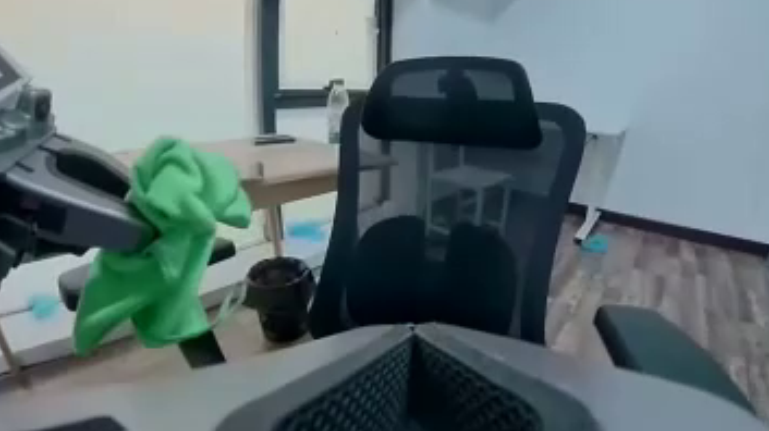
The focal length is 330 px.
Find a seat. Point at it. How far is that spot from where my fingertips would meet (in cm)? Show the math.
Where the fingertips would meet: pixel (396, 325), depth ≈ 10.7 cm
Seat: pixel (456, 173), depth ≈ 62.5 cm
Ahead = object depth - fingertip depth = 62.5 - 10.7 = 51.8 cm
Right of the fingertips ≈ 8.3 cm
Down from the fingertips ≈ -5.0 cm
Straight-line distance = √(ahead² + right² + down²) = √(51.8² + 8.3² + (-5.0)²) = 52.7 cm
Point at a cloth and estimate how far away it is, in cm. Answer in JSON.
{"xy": [186, 192], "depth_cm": 18.3}
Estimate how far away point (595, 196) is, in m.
2.316
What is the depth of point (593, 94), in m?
2.295
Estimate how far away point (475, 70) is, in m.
0.604
